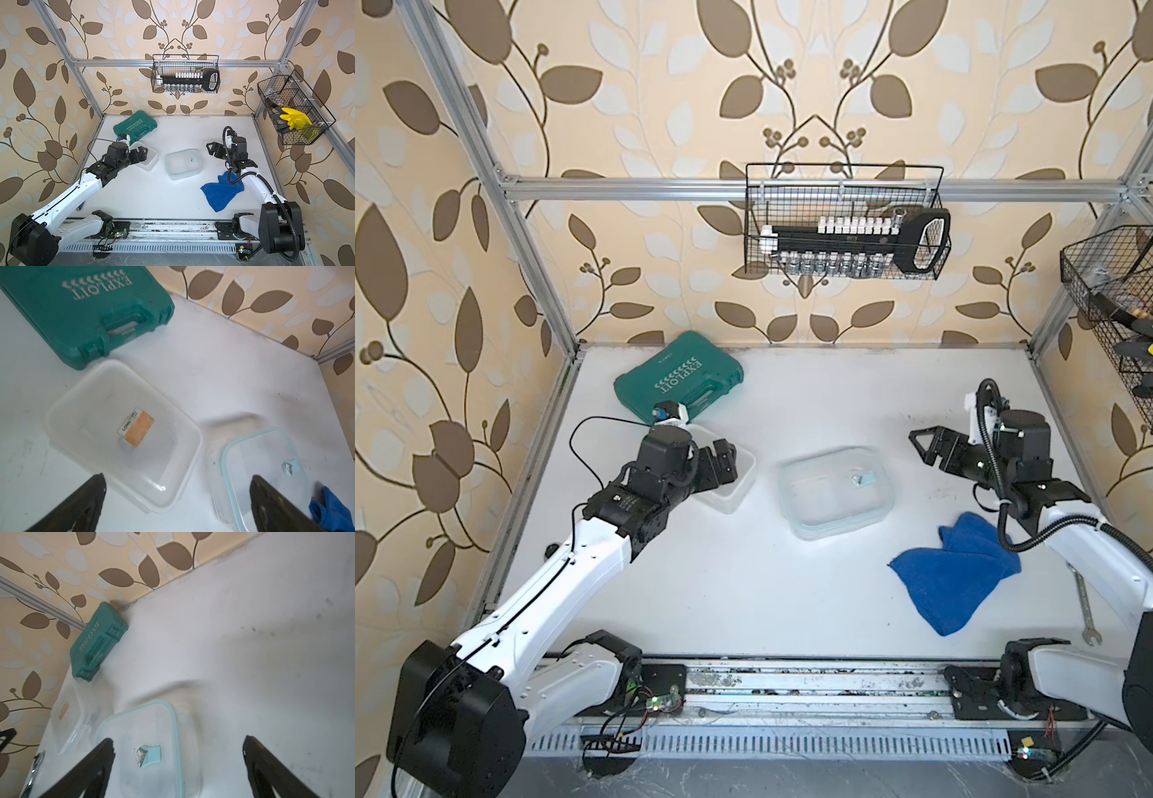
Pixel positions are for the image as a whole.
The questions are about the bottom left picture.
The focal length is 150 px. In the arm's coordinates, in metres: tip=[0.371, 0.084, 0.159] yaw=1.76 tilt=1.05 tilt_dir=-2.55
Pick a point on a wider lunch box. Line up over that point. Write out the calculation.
Wider lunch box: pixel (149, 753)
Going straight down, the gripper lands at: (240, 745)
Error right in the image: about -0.152 m
Error up in the image: about -0.014 m
Image right, in the arm's axes = (cos(yaw), sin(yaw)) = (cos(1.76), sin(1.76)) = (-0.188, 0.982)
Image up, in the arm's axes = (-sin(yaw), cos(yaw)) = (-0.982, -0.188)
Move = error right * image right + error up * image up = -0.152 * (-0.188, 0.982) + (-0.014) * (-0.982, -0.188) = (0.042, -0.147) m
Target = tip + move = (0.371, 0.084) + (0.042, -0.147) = (0.413, -0.063) m
Distance to move = sqrt(0.042^2 + (-0.147)^2) = 0.153 m
Lined up already (within 0.02 m)? 0.153 >= 0.02, so no
